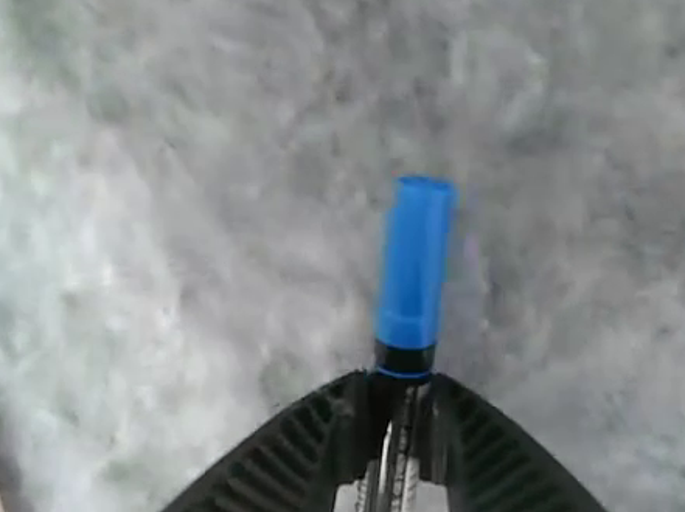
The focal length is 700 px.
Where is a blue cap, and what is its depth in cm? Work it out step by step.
Position in the image: (413, 275)
Endpoints: (403, 347), (426, 177)
Apparent size = √((426 − 403)² + (347 − 177)²) = 172 px
Real size ≈ 2.9 cm
Depth = focal length × real size / apparent size = 700 × 2.9 / 172 = 11.8 cm
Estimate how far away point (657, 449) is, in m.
0.136
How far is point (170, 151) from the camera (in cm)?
12.3
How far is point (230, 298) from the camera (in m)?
0.132
